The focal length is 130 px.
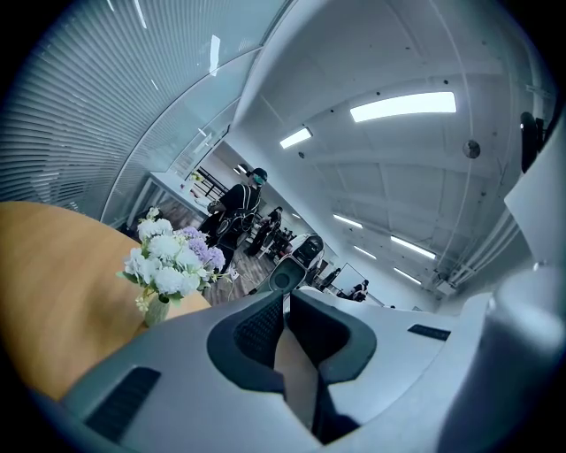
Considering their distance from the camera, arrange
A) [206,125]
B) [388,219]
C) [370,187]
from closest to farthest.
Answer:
[206,125] < [370,187] < [388,219]

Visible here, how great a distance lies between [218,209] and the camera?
1221 mm

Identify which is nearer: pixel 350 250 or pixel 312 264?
pixel 312 264

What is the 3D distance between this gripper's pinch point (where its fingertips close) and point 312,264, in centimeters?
146.9

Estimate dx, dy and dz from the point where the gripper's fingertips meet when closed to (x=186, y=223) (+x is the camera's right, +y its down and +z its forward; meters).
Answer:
(-1.979, -0.105, 2.229)

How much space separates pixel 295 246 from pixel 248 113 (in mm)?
3295

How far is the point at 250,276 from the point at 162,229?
8.375 feet

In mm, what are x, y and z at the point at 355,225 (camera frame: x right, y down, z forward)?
(2128, -24, 3685)

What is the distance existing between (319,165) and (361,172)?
53.62 inches

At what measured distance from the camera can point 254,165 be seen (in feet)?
11.86

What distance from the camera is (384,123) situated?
5.043 feet

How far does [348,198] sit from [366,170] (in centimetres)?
158.3

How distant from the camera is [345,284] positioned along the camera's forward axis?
11.875 feet

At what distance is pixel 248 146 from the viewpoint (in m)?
3.39

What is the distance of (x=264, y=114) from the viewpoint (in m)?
2.91

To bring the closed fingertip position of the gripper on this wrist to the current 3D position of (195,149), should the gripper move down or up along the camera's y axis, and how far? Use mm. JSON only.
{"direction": "up", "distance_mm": 1370}

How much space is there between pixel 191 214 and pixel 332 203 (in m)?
4.66

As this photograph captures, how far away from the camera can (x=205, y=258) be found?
0.25 m

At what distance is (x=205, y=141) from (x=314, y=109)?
2.14 m

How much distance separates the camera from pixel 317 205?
4865 millimetres

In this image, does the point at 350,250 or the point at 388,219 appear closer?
the point at 388,219

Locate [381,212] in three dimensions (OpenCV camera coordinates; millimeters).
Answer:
(2983, -405, 3559)

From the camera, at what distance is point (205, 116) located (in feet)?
3.89

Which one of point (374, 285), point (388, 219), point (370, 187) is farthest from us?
point (374, 285)

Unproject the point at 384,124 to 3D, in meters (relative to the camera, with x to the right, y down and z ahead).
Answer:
(1.626, -1.656, 1.550)

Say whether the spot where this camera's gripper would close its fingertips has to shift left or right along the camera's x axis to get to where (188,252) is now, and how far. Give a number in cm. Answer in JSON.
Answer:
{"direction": "left", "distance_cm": 18.8}

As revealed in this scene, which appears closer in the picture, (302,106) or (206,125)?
(206,125)
